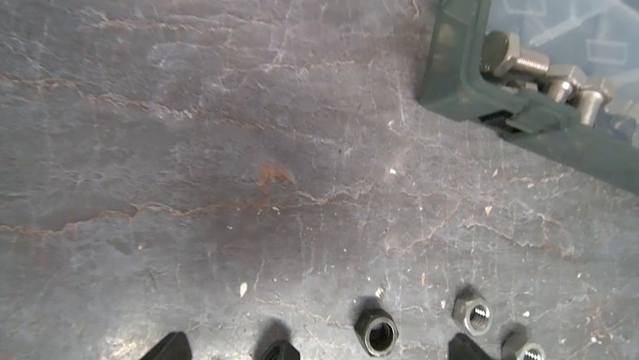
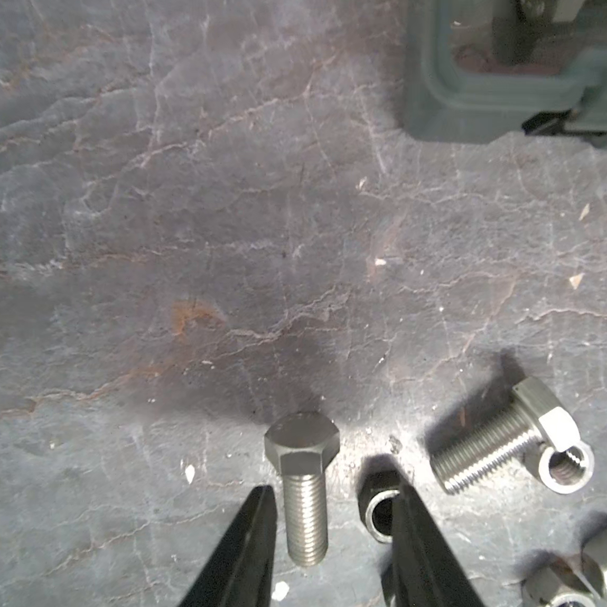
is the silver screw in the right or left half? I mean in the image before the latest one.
Right
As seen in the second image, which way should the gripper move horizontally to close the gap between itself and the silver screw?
Right
